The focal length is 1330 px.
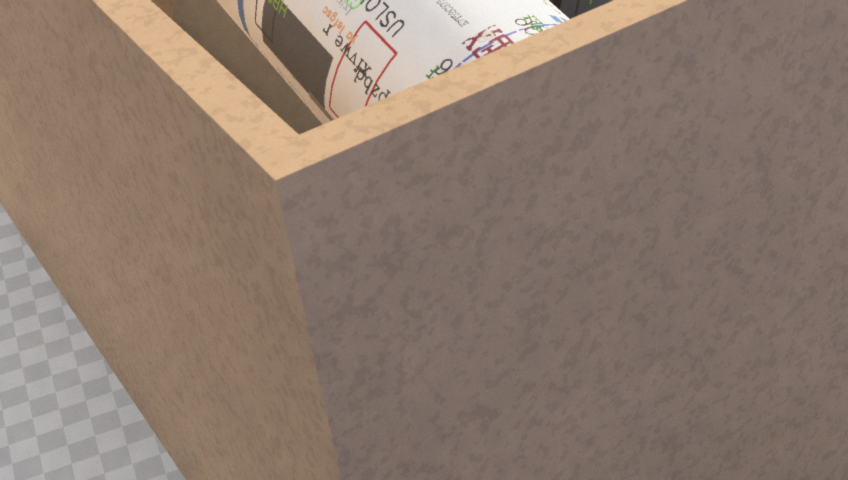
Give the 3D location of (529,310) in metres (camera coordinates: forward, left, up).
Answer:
(0.221, -0.018, -0.012)

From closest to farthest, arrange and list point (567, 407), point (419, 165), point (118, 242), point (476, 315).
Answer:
point (419, 165) → point (476, 315) → point (567, 407) → point (118, 242)

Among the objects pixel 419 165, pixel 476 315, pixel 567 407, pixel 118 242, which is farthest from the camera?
pixel 118 242

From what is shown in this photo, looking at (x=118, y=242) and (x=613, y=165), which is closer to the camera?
(x=613, y=165)

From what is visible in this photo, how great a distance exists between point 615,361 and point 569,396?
11 millimetres

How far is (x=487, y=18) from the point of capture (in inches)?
10.09

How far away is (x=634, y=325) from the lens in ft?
0.78

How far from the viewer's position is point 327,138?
18.6 centimetres

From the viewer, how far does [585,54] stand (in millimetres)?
199

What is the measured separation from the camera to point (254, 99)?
0.20 metres

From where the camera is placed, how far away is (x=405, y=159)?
0.624 ft

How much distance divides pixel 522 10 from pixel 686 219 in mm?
56

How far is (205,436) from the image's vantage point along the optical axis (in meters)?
0.31

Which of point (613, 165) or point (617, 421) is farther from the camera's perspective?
point (617, 421)

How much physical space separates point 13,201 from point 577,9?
20.2 centimetres

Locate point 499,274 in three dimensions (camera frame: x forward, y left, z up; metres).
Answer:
(0.213, -0.012, -0.006)

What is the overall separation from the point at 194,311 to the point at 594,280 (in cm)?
8.3

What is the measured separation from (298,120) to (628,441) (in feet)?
0.45

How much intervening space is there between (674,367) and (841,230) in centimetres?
4.4

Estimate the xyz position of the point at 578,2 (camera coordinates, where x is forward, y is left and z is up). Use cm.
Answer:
(44.7, -5.2, 8.0)

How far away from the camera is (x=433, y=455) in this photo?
0.23 metres

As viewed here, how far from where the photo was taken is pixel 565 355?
9.15 inches
